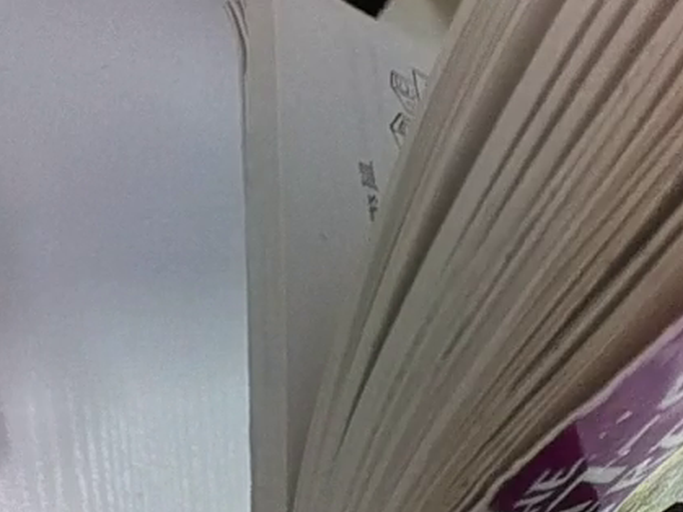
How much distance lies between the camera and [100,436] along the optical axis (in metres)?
0.131

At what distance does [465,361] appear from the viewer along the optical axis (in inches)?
2.22

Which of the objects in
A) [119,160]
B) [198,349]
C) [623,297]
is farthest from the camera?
[198,349]

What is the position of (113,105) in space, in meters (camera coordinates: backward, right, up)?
(-0.133, -0.059, 0.039)

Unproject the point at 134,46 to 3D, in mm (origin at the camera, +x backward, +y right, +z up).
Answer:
(-137, -56, 57)

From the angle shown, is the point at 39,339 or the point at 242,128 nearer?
the point at 39,339

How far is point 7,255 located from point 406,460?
10.0cm

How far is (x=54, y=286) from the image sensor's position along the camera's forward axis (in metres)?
0.121

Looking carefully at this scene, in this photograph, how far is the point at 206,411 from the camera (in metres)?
0.162

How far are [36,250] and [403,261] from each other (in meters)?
0.097

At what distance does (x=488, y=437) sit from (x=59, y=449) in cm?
11.2

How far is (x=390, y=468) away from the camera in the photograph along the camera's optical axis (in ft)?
0.204

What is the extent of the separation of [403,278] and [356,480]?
26mm

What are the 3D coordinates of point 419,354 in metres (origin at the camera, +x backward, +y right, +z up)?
(-0.060, 0.009, -0.011)

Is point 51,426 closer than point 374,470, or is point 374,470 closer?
point 374,470

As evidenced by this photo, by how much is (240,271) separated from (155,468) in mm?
66

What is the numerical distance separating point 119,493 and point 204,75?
123mm

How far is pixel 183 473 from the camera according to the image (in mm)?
153

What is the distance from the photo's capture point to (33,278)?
117mm

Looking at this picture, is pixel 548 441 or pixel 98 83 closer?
pixel 548 441

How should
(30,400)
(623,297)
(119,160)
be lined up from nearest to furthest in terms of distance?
(623,297) → (30,400) → (119,160)

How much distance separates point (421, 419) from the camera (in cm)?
6.0

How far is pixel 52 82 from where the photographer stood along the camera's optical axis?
118 millimetres
